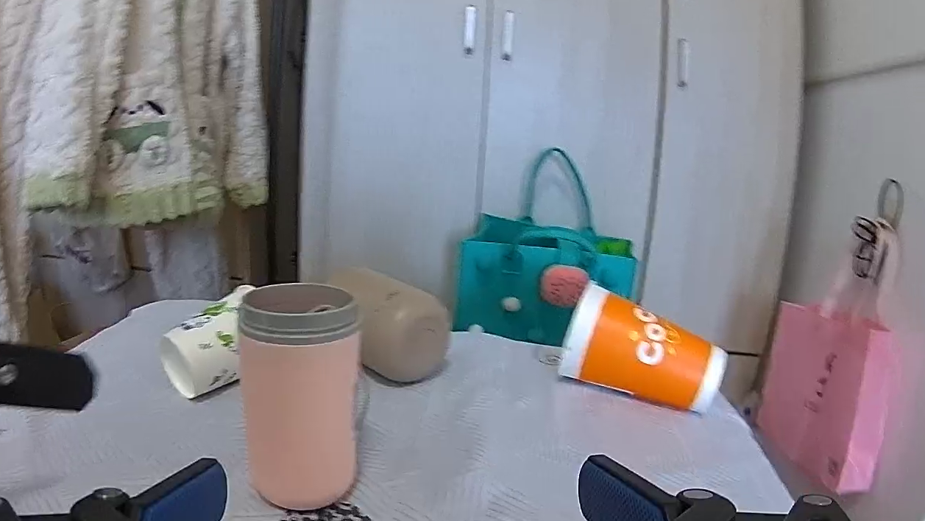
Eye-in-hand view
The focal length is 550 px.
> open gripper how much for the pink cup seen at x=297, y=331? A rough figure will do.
around 6 cm
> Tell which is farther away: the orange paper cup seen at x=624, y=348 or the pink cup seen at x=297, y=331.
the orange paper cup
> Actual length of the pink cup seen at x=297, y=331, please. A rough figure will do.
around 12 cm
